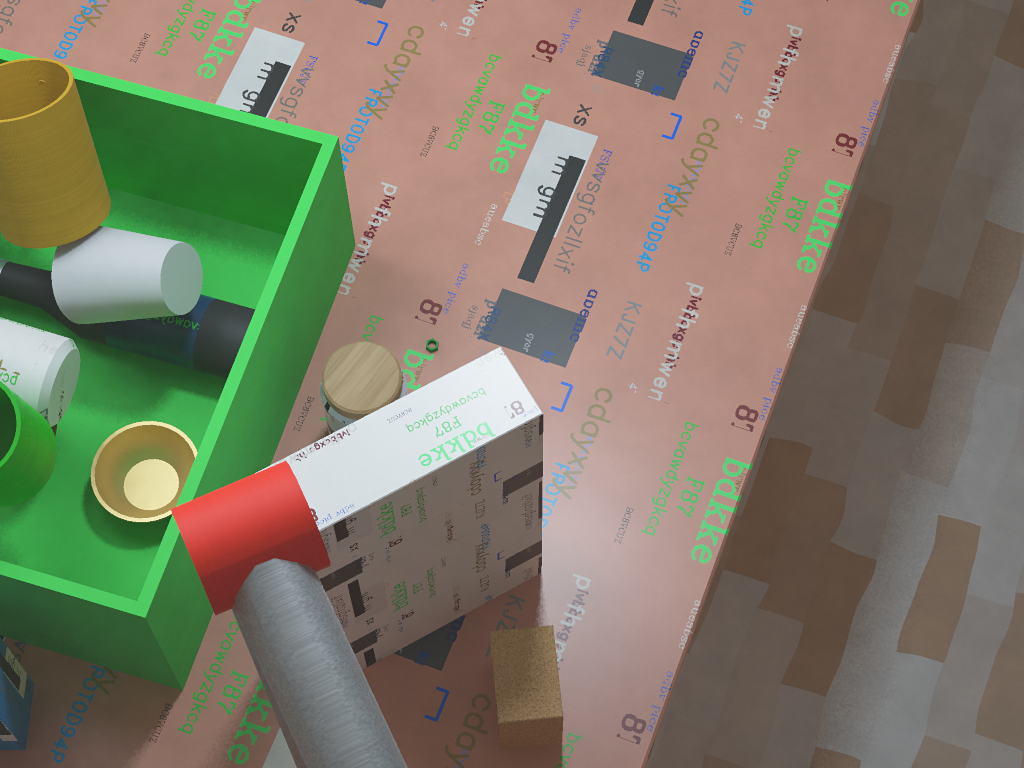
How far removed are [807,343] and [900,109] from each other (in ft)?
1.11

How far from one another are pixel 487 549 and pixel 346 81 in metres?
0.50

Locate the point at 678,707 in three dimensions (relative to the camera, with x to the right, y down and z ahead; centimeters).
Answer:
(17.6, 34.1, 221.6)

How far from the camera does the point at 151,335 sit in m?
1.65

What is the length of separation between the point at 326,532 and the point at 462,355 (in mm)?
401

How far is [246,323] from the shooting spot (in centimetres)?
164.5

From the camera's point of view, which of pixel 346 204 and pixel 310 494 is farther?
pixel 346 204

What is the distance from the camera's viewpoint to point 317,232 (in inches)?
63.29

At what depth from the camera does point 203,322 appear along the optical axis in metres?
1.65

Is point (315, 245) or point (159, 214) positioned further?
point (159, 214)

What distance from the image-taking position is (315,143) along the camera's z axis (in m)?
1.59

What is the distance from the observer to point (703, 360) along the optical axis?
1.70 meters

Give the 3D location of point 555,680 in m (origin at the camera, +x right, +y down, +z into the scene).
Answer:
(0.031, 0.213, 1.511)

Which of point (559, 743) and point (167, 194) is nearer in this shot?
point (559, 743)

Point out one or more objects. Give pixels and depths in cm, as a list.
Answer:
- box (526,687): 150.9 cm
- bowl (142,471): 165.3 cm

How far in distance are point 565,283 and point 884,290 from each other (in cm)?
79.6

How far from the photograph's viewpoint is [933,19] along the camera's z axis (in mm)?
2582

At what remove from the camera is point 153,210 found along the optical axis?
175.8cm
